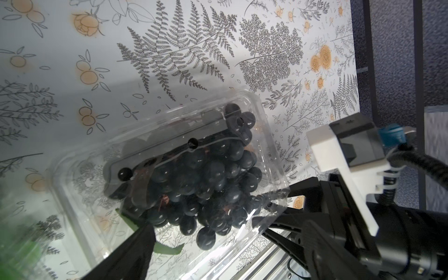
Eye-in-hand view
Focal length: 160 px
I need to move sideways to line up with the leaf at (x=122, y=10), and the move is 0.103 m to the left.
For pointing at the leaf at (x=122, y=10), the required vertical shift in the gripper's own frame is up.
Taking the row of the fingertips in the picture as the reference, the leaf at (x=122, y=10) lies above it.
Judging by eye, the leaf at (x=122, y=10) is 0.155 m from the camera.
